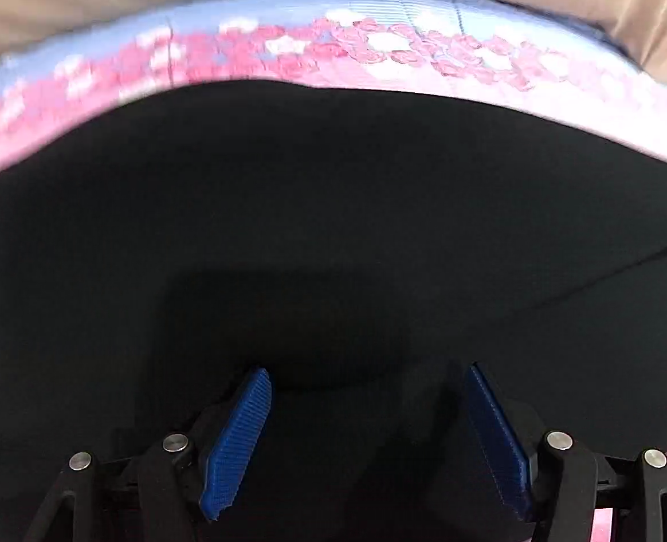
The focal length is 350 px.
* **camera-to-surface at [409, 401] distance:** 4.6 inches
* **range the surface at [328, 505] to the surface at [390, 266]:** 3.6 inches
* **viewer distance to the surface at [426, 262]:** 5.5 inches
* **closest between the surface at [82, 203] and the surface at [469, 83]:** the surface at [82, 203]
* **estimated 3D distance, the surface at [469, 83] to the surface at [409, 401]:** 9.8 inches
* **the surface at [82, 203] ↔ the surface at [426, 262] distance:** 6.8 inches
